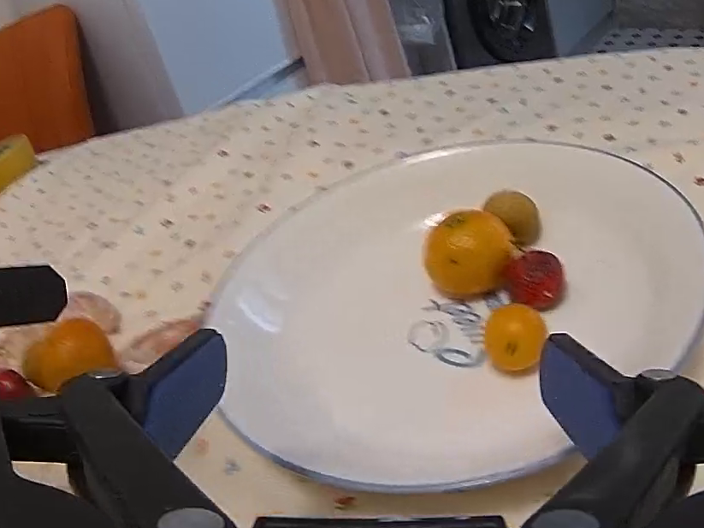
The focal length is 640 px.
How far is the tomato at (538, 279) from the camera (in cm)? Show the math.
Real size ≈ 2.7 cm
Edges: (506, 269), (566, 289)
Size in the image = √((566 − 506)² + (289 − 269)²) = 63 px
Distance = focal length × real size ÷ size in the image = 640 × 2.7 ÷ 63 = 27.4 cm
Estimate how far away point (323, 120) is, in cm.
52.3
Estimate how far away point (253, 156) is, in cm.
51.0
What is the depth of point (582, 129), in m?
0.399
